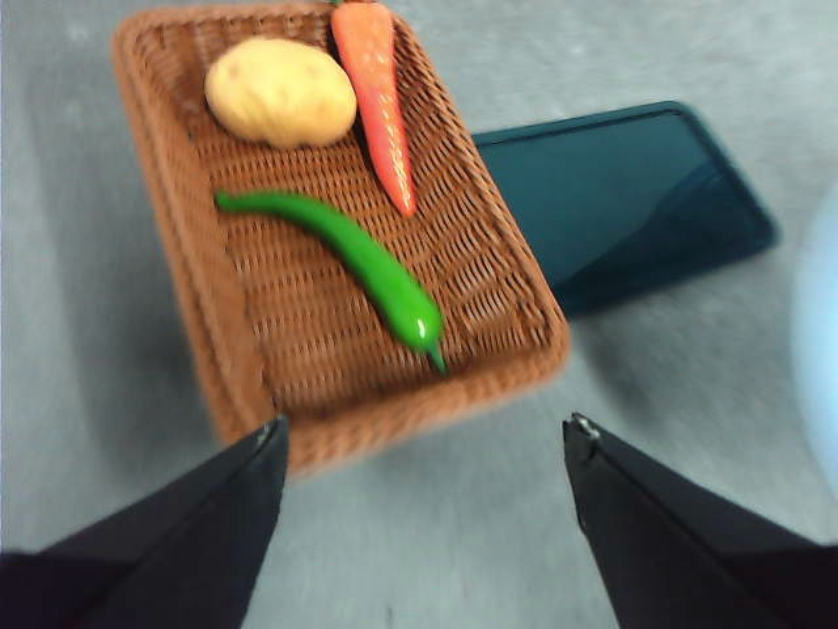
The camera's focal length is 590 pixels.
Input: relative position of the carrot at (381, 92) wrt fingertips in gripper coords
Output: left by 1.2 inches, up by 2.8 inches and forward by 11.8 inches
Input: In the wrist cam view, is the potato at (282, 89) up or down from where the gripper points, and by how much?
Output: up by 2.9 inches
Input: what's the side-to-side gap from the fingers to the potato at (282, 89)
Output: left by 3.5 inches
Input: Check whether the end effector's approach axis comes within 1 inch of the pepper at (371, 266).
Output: nope
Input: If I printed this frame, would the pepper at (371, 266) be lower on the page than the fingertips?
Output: nope
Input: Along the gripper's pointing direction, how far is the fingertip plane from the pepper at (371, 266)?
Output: ~8.8 inches
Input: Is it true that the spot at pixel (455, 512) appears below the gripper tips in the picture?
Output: yep
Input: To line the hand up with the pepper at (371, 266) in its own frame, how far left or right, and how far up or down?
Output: left by 1.3 inches and down by 0.9 inches
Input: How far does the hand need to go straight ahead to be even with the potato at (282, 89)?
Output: ~10.7 inches
